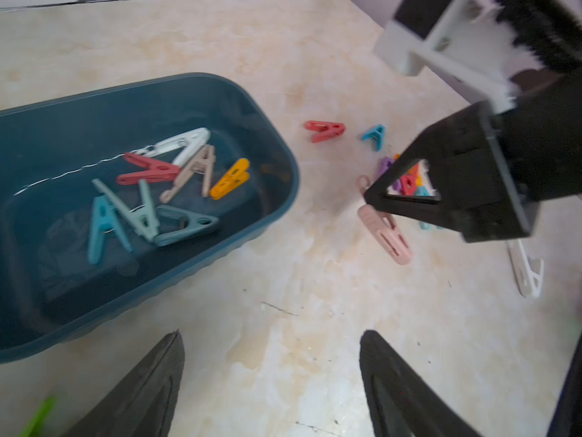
If this photo were rotated 90 degrees clockwise, would the red clothespin at <329, 129> be below or above the white bracket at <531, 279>?
Above.
Pulling the white bracket to centre it in the picture: is the trailing edge its left or right side?
Right.
If this photo were flipped top-to-bottom, would the blue clothespin at <104, 219> appear to the right or left of the red clothespin at <329, 129>?
Left.
If someone said the red clothespin at <329, 129> is farther from the camera than the blue clothespin at <104, 219>, would they be wrong or right?
Right.
